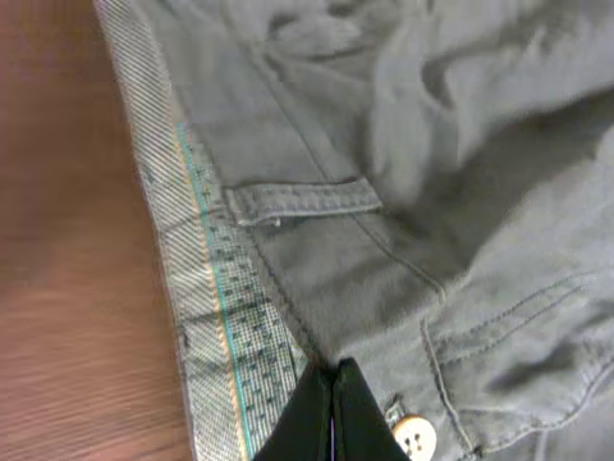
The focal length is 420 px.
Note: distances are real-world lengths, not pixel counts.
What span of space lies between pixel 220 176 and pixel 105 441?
0.394 ft

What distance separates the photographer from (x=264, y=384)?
0.588ft

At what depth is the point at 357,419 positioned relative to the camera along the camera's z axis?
6.5cm

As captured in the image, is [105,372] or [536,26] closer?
[105,372]

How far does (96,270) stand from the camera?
0.183m

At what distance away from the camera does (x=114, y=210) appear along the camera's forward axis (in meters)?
0.187

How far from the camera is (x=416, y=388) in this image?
185 mm

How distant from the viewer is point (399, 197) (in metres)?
0.205

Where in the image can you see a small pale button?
(409, 434)

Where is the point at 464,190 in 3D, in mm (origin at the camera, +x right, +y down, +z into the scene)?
(80, -20, 204)

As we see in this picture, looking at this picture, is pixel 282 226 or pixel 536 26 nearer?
pixel 282 226

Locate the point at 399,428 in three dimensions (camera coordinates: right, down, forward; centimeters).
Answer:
(4.1, 8.7, 18.0)

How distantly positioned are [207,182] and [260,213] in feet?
0.090

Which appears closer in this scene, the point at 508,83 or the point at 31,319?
the point at 31,319

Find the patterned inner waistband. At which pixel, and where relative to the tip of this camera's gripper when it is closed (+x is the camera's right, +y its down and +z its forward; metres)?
(202, 295), offset (-0.051, -0.006, 0.088)

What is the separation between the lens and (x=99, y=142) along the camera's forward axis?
0.190 metres

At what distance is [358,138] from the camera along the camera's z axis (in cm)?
20.5

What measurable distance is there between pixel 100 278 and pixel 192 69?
4.04 inches

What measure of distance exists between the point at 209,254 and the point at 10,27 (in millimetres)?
133
